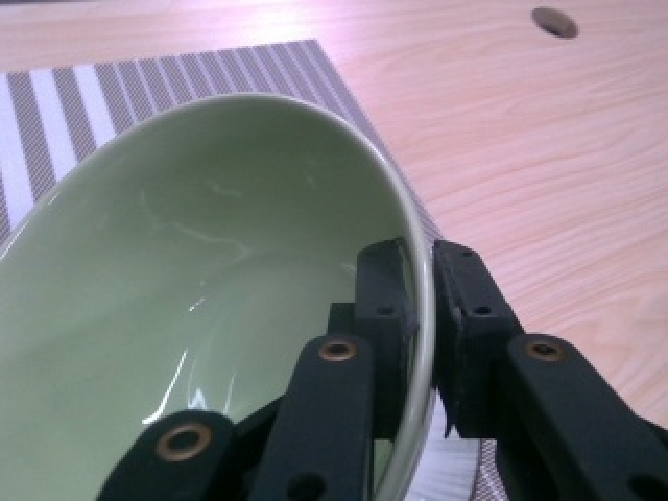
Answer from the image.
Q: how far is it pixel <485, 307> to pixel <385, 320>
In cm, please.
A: 1.8 cm.
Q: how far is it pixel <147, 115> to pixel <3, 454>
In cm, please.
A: 21.2 cm.
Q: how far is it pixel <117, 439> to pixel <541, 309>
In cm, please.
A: 21.4 cm.
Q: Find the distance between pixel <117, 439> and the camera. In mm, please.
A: 148 mm.
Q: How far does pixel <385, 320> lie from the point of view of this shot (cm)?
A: 7.6 cm.
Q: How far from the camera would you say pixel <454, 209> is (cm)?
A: 27.8 cm.
